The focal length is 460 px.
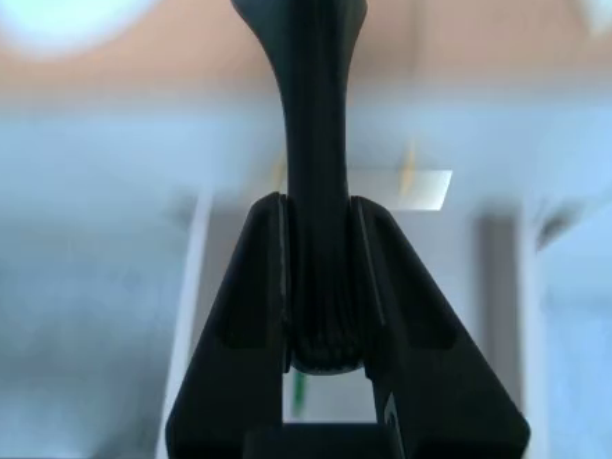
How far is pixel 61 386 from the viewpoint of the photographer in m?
1.02

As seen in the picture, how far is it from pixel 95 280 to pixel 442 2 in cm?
106.1

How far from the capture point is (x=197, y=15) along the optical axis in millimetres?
231

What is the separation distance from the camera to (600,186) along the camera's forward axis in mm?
380

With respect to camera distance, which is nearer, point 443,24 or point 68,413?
point 443,24

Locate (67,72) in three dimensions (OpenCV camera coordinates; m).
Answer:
(-0.129, -0.085, 0.238)

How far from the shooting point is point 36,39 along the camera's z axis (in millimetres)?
246

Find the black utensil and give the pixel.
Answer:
(315,99)

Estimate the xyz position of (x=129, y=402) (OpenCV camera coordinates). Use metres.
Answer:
(-0.384, 0.378, 0.974)

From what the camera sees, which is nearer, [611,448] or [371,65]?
[371,65]

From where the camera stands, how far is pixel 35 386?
1.03 metres

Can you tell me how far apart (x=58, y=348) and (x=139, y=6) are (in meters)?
1.02

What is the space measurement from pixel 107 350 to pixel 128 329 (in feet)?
0.22

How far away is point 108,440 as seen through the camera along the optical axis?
0.96 metres

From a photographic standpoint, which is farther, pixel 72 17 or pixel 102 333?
pixel 102 333

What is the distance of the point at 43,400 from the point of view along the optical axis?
1.02m

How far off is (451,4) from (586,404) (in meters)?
0.84

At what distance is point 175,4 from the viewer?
23.5cm
